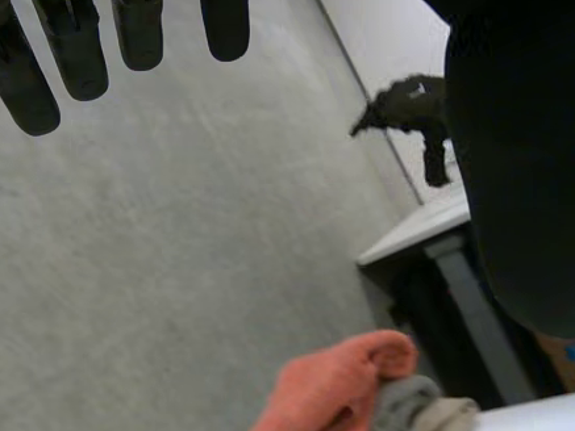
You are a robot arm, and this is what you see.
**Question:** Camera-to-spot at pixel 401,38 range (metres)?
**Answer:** 2.43 meters

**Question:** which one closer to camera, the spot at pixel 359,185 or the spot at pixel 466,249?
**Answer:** The spot at pixel 466,249

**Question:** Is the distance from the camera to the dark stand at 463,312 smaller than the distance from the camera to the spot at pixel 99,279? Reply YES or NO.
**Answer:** NO

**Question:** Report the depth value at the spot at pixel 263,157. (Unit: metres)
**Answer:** 1.55 meters

